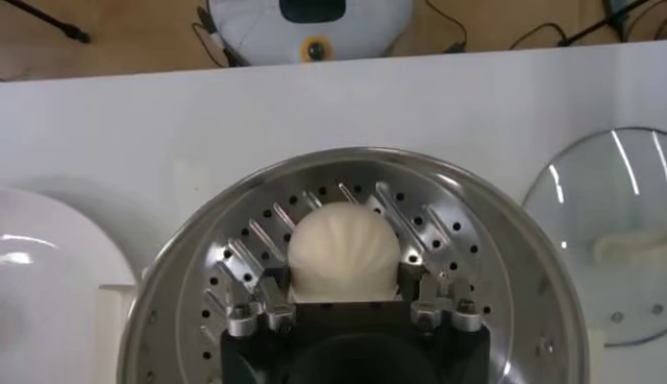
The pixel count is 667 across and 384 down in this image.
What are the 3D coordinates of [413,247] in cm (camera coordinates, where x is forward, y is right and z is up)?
(29.0, 6.5, -4.2)

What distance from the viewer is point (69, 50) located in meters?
1.075

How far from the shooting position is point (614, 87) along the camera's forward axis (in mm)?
453

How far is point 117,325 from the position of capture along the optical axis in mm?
226

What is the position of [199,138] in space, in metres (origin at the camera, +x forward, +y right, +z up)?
(0.412, -0.164, 0.072)

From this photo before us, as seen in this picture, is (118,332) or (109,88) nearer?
(118,332)

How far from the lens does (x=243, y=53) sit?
0.905m

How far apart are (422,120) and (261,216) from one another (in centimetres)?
25.8

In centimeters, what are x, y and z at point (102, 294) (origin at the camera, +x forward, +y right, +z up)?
(22.7, -15.6, -6.4)

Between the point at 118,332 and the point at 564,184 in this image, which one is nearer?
the point at 118,332

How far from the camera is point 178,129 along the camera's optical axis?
409 mm

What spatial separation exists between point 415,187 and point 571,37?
128.8 centimetres

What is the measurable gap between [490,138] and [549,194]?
4.41 inches

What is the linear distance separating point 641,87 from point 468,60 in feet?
0.801

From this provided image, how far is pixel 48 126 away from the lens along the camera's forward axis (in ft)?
1.299

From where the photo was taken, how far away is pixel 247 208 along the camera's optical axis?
272 millimetres

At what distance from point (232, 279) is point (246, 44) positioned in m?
0.787

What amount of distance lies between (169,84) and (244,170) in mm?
134

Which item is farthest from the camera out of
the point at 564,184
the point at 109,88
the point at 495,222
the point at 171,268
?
the point at 564,184

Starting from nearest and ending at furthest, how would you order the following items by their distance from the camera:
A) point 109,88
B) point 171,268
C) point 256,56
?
point 171,268 → point 109,88 → point 256,56

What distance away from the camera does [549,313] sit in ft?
0.816

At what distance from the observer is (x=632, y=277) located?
47.0cm

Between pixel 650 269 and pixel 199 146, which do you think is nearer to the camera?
pixel 199 146
